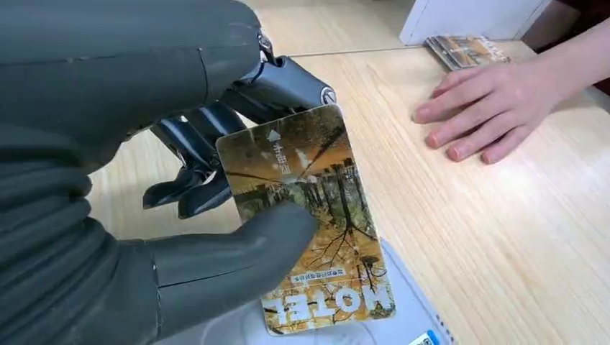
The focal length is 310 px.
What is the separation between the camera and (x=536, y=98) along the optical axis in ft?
0.936

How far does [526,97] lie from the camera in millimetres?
280

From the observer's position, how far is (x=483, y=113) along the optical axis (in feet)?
0.896

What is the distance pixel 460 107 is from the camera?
11.47 inches

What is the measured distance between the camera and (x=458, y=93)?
0.280m

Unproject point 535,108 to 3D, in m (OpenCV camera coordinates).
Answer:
(0.211, -0.061, 0.285)

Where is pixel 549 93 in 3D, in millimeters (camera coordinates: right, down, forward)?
(229, -77, 292)

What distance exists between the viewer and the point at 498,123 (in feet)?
0.901

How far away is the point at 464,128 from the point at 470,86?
39mm

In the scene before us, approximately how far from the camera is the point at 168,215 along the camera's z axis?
0.655ft

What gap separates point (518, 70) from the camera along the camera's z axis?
28.4cm
